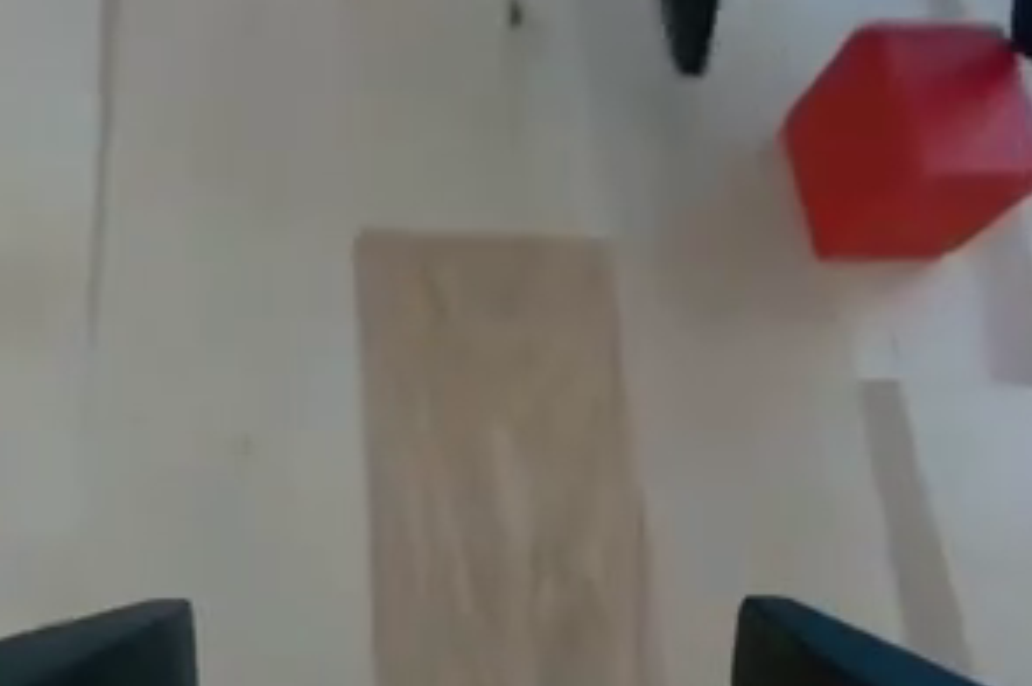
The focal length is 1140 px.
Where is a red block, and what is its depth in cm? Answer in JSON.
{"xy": [918, 134], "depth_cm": 19.0}
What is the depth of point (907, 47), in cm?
19.4
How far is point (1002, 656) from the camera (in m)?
0.19
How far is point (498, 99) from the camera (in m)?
0.21
